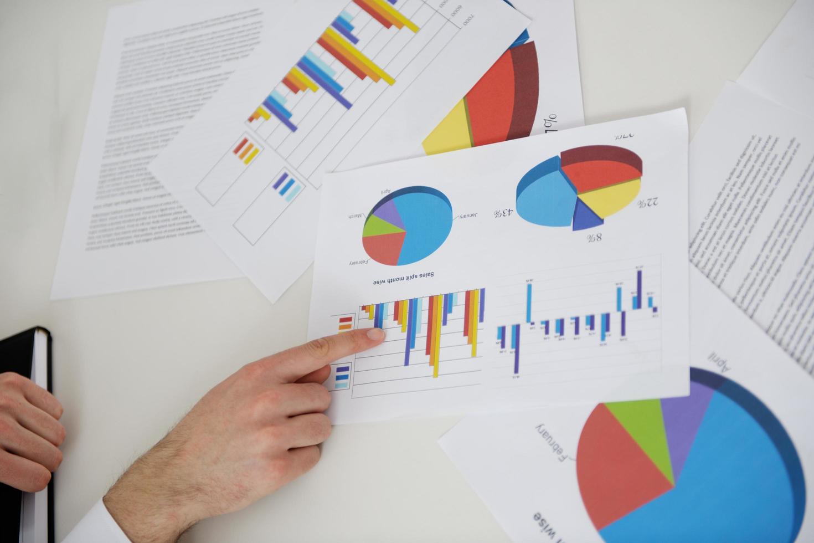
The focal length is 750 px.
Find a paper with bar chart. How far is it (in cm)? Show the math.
Location: (510, 272)
Opposite edges: (312, 318), (686, 234)
Span in pixels = √((686 − 312)² + (318 − 234)²) = 383 px
Physical span ≈ 29.7 cm
Distance from the camera = focal length × physical span / span in pixels = 750 × 29.7 / 383 = 58.2 cm
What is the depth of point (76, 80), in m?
0.816
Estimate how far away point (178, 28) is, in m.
0.797
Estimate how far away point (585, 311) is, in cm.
55.4
